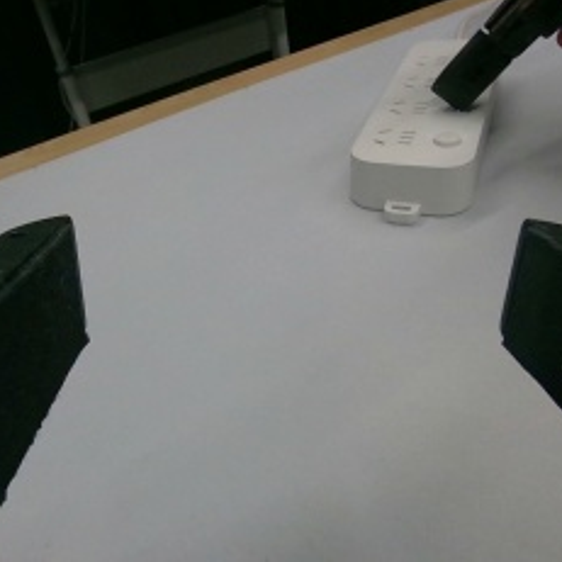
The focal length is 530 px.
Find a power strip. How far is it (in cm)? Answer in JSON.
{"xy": [417, 142], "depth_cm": 30.0}
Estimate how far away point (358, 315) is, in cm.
24.5
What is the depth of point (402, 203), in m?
0.295
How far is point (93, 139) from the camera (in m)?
0.495
